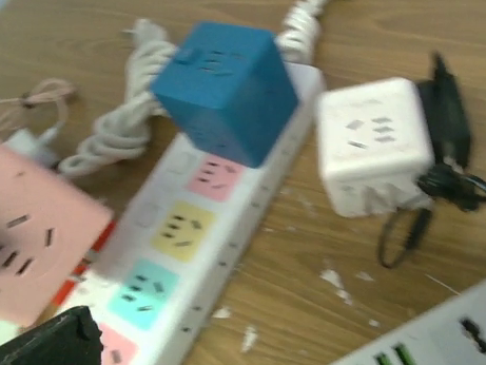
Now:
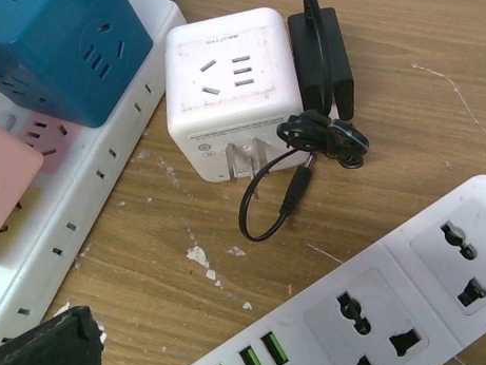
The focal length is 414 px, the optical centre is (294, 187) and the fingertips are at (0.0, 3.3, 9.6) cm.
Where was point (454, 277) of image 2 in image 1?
out of view
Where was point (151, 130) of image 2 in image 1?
[294, 171]
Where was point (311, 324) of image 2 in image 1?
[437, 340]
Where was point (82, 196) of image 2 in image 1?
[242, 222]
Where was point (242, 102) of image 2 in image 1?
[382, 154]
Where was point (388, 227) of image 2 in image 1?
out of view
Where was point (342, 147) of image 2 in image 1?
[471, 195]
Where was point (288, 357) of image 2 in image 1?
out of view
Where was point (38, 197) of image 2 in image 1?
[213, 221]
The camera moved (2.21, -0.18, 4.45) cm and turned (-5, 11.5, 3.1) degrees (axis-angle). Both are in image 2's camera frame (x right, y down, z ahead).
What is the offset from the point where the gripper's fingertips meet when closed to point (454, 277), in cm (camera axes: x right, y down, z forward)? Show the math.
Same point in image 1: out of view, so can't triangulate
Estimated depth ≈ 15.3 cm
Right of the camera = (x - centre x) * depth / focal length = (454 - 294) * 15.3 / 414 = 5.9 cm
Down from the camera = (y - centre y) * depth / focal length = (277 - 187) * 15.3 / 414 = 3.3 cm
From the fingertips = (right, down, depth) - fingertips = (5.9, 3.3, 15.3) - (0.0, 3.3, 9.6) = (5.9, 0.0, 5.7) cm
Between the fingers? no
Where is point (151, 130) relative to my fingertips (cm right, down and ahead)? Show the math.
Same point in image 1: (294, 171)
Lens distortion: small
Without the rotation = (294, 171) rotated by (5, -11.5, -3.1) degrees = (208, 136)
Disparity in x = 208 - 151 = 57 px
Pixels from centre = 208 - 294 = -86 px
Depth = (focal length * move right - pixels from centre * move ahead) / disparity = (414 * 2.21 - (-86) * 4.45) / 57 = (914.94 - (-382.7)) / 57 = 1297.64 / 57 = 22.8 cm
Right of the camera = (x - centre x) * depth / focal length = (151 - 294) * 22.8 / 414 = -7.9 cm
Down from the camera = (y - centre y) * depth / focal length = (130 - 187) * 22.8 / 414 = -3.1 cm
From the fingertips = (right, down, depth) - fingertips = (-7.9, -3.1, 22.8) - (0.0, 3.3, 9.6) = (-7.9, -6.4, 13.2) cm
Between the fingers? no
